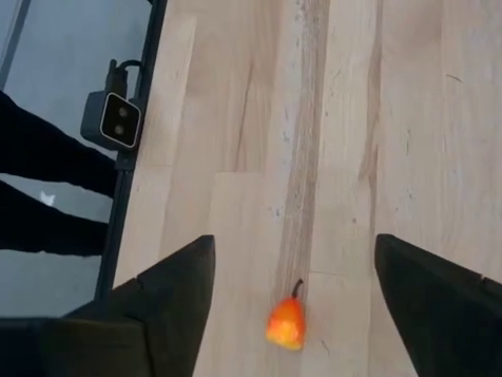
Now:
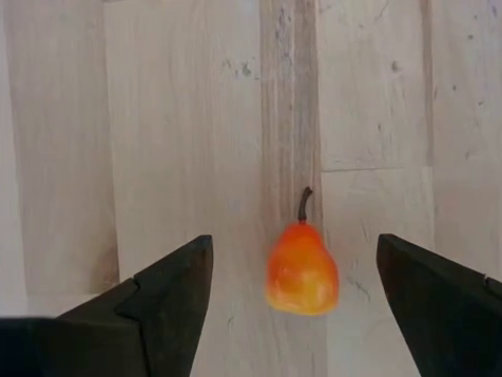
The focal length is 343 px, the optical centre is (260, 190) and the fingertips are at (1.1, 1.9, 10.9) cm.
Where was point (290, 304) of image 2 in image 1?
[274, 338]
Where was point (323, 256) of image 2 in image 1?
[298, 317]
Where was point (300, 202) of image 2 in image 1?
[295, 286]
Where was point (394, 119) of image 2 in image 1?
[352, 249]
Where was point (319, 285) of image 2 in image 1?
[294, 331]
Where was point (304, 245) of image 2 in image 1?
[289, 309]
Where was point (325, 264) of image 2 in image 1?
[299, 320]
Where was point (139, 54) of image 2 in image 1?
[227, 200]
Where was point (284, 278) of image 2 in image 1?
[274, 324]
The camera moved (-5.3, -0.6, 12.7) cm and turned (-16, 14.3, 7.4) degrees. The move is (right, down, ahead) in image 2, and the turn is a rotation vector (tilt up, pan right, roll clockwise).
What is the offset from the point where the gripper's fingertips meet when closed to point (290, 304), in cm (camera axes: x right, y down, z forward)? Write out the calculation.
In image 1: (274, 338)
Lens distortion: small
Corrected for the turn = (274, 338) rotated by (16, -14.3, -7.4) degrees = (201, 238)
Disparity in x = 201 - 290 = -89 px
Pixels from centre = 201 - 260 = -59 px
Depth = (focal length * move right - pixels from centre * move ahead) / disparity = (343 * (-5.3) - (-59) * 12.7) / (-89) = (-1817.9 - (-749.3)) / (-89) = -1068.6 / (-89) = 12.0 cm
Right of the camera = (x - centre x) * depth / focal length = (290 - 260) * 12.0 / 343 = 1.0 cm
Down from the camera = (y - centre y) * depth / focal length = (304 - 190) * 12.0 / 343 = 4.0 cm
From the fingertips = (right, down, depth) - fingertips = (1.0, 4.0, 12.0) - (1.1, 1.9, 10.9) = (-0.1, 2.1, 1.1) cm
Between the fingers? no
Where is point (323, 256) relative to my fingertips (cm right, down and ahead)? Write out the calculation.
In image 1: (298, 317)
Lens distortion: small
Corrected for the turn = (298, 317) rotated by (16, -14.3, -7.4) degrees = (221, 216)
Disparity in x = 221 - 323 = -102 px
Pixels from centre = 221 - 260 = -39 px
Depth = (focal length * move right - pixels from centre * move ahead) / disparity = (343 * (-5.3) - (-39) * 12.7) / (-102) = (-1817.9 - (-495.3)) / (-102) = -1322.6 / (-102) = 13.0 cm
Right of the camera = (x - centre x) * depth / focal length = (323 - 260) * 13.0 / 343 = 2.4 cm
Down from the camera = (y - centre y) * depth / focal length = (256 - 190) * 13.0 / 343 = 2.5 cm
From the fingertips = (right, down, depth) - fingertips = (2.4, 2.5, 13.0) - (1.1, 1.9, 10.9) = (1.3, 0.6, 2.1) cm
Between the fingers? no
